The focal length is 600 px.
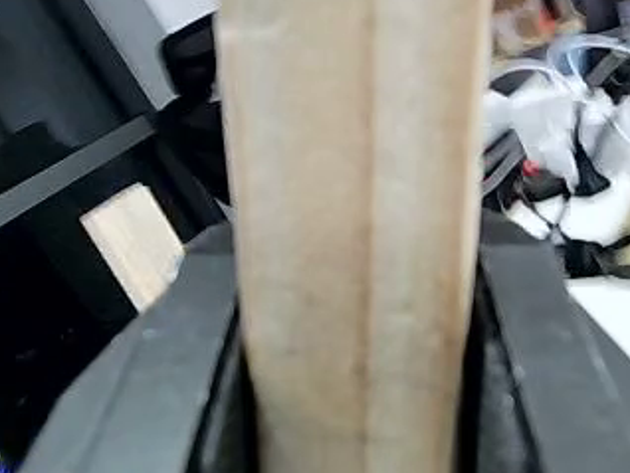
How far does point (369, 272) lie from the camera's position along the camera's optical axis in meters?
0.062

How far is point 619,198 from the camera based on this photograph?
1.628ft

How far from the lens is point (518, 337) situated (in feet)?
0.206

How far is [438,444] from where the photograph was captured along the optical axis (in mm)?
69

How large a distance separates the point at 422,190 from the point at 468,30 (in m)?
0.016

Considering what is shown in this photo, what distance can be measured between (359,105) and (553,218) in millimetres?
494

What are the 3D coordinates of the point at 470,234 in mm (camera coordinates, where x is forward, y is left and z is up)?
(62, -16, 0)

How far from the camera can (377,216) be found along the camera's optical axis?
6.0 cm

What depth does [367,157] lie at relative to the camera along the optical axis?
0.058 meters

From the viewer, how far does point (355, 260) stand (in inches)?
2.43

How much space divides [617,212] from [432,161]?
0.493m

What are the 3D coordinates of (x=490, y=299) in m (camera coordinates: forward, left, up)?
(0.068, -0.020, -0.007)

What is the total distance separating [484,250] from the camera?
7.4 cm

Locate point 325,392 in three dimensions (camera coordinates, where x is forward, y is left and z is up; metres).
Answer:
(0.068, -0.001, -0.017)

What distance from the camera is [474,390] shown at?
6.7 centimetres

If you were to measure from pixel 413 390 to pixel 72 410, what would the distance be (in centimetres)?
3.4

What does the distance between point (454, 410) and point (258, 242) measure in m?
0.029
